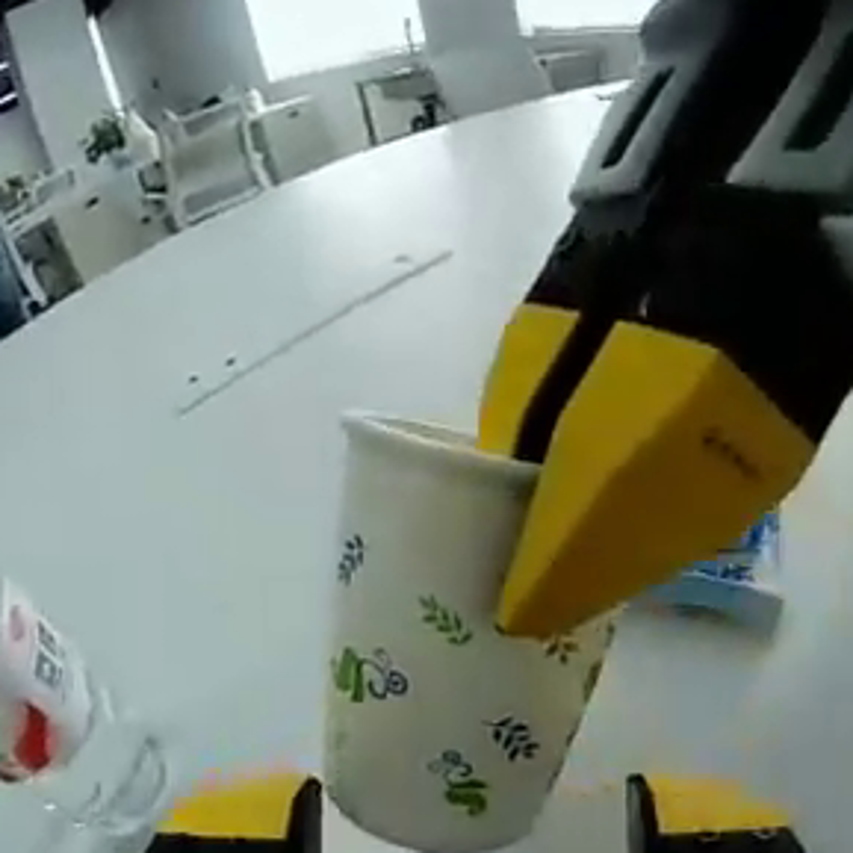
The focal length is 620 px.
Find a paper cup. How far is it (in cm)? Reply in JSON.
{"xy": [453, 718], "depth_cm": 9.9}
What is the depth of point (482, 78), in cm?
133.1
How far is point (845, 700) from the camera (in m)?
0.194
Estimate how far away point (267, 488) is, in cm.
33.7
